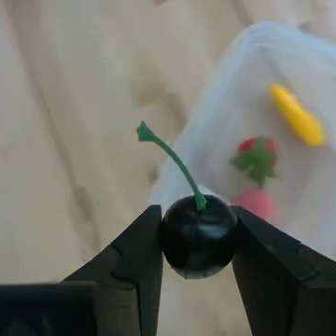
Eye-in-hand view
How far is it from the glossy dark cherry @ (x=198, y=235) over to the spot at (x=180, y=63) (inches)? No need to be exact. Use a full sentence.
In the real scene, the glossy dark cherry @ (x=198, y=235) and the spot at (x=180, y=63) are separated by 9 inches, point to point.
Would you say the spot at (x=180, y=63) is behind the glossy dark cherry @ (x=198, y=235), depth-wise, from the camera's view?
yes
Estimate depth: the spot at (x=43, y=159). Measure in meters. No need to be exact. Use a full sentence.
The estimated depth of the spot at (x=43, y=159) from the camera is 0.28 meters.
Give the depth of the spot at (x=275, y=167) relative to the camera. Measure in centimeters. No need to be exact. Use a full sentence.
From the viewpoint of this photo, the spot at (x=275, y=167) is 25 centimeters away.
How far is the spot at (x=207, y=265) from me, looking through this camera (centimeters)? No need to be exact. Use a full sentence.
The depth of the spot at (x=207, y=265) is 8 centimeters.
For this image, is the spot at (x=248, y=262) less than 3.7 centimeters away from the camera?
no
